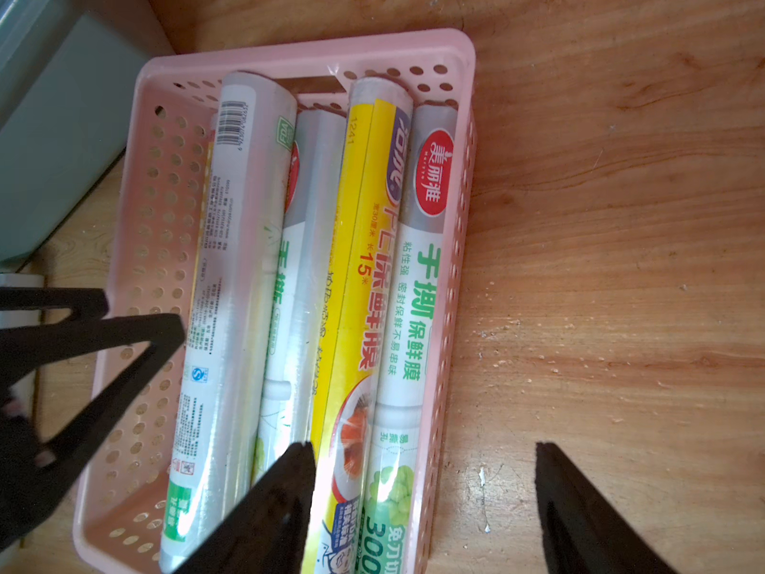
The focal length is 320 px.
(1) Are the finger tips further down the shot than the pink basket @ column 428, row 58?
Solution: Yes.
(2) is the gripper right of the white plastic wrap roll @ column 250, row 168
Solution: Yes.
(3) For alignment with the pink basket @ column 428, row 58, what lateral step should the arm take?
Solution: I'd say 0.3 cm left.
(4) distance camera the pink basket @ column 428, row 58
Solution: Roughly 18.2 cm.
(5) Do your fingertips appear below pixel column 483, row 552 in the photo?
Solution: No.
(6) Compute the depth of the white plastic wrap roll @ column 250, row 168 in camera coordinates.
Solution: Its depth is about 21.2 cm.
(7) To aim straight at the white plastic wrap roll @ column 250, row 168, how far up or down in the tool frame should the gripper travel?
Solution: Shift 5.5 cm up to line up.
